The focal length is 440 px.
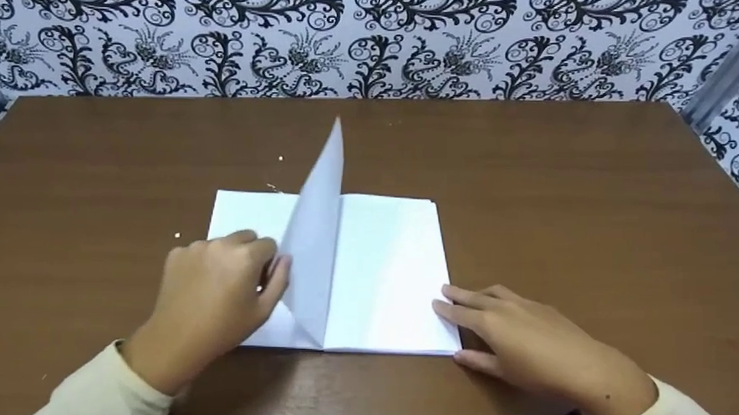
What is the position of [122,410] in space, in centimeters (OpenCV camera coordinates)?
(-16.1, 13.2, 26.2)

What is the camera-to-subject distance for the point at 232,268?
0.316 m

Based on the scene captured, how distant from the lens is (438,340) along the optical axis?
467mm

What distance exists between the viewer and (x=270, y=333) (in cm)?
43.8

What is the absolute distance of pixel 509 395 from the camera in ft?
1.443

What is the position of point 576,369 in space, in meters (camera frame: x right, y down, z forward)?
(0.158, 0.126, 0.356)

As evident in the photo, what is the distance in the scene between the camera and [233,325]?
12.42 inches

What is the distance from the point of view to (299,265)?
415 mm

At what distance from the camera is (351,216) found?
1.810ft

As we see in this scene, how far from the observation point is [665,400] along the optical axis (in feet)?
1.105

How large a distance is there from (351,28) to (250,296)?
1.523ft

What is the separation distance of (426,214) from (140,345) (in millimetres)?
381

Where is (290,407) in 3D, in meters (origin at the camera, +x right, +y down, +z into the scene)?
(-0.078, 0.197, 0.414)

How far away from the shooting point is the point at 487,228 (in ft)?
2.155
